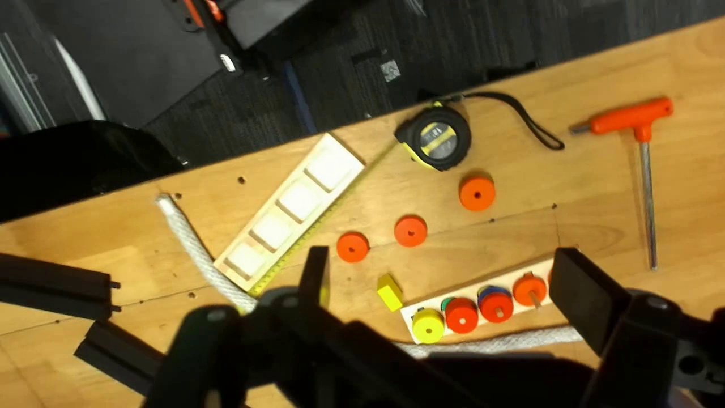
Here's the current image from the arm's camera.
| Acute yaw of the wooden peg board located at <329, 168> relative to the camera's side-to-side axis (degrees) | 48 |
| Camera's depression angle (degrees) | 70 |
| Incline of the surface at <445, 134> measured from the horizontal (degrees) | 4 |
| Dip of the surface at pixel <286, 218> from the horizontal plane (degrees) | 2 |
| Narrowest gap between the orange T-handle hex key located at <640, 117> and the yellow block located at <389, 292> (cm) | 24.6 |
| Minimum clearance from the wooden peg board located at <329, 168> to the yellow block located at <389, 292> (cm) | 10.4 |
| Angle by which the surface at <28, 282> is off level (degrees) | 19 |
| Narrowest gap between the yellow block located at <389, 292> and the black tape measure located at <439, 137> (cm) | 14.9 |
